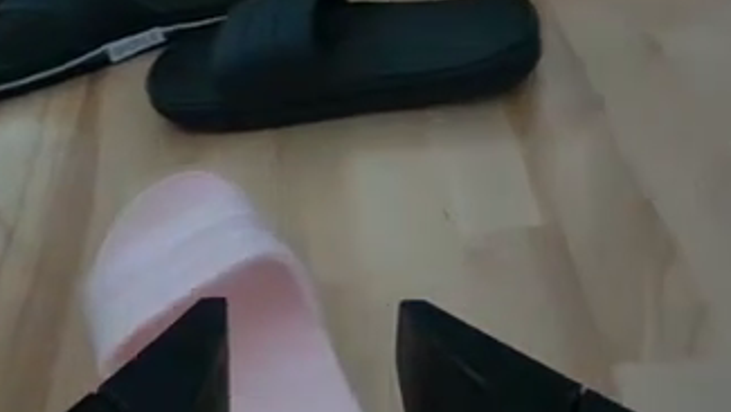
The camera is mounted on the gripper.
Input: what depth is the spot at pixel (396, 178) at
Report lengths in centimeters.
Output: 40.4 cm
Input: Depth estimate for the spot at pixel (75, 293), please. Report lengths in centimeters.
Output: 36.7 cm
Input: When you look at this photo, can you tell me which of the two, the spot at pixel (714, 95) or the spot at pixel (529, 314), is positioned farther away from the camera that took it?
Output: the spot at pixel (714, 95)
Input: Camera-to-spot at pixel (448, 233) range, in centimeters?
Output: 37.3 cm
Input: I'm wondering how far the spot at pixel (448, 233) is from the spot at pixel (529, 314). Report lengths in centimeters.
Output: 6.0 cm
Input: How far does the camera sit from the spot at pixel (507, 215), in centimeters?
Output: 37.8 cm
